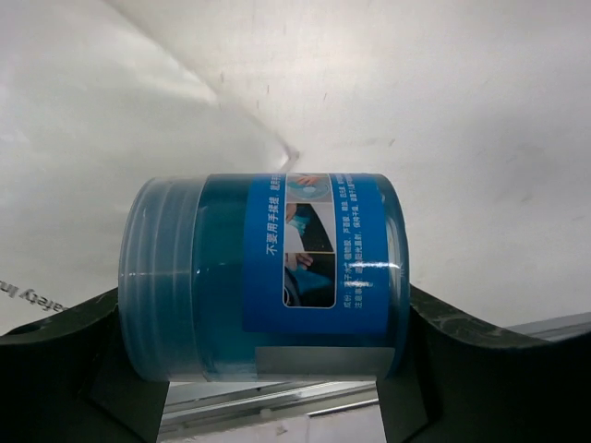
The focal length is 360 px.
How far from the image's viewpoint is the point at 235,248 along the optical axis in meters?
0.083

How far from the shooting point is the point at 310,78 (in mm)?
224

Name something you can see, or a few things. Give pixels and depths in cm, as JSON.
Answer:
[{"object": "blue translucent jar", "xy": [268, 277], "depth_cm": 8.2}]

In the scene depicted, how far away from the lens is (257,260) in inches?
3.25

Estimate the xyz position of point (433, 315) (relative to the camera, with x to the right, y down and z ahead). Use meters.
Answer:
(0.035, 0.022, 0.087)

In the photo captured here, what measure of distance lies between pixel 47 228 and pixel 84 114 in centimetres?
6.9

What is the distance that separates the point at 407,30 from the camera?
0.228m

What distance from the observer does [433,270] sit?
0.276 m

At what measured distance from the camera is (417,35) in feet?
0.754

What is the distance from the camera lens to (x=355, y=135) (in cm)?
23.8

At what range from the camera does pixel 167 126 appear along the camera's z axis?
205 millimetres

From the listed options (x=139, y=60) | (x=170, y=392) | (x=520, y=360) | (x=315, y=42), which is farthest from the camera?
(x=170, y=392)

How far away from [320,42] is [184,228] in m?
0.181

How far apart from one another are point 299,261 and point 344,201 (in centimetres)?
2.0

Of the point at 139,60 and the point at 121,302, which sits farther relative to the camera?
the point at 139,60

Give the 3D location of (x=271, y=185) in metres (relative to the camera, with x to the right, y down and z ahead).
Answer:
(-0.004, -0.010, 0.096)

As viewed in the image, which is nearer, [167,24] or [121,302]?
[121,302]

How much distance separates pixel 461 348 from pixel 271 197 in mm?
53
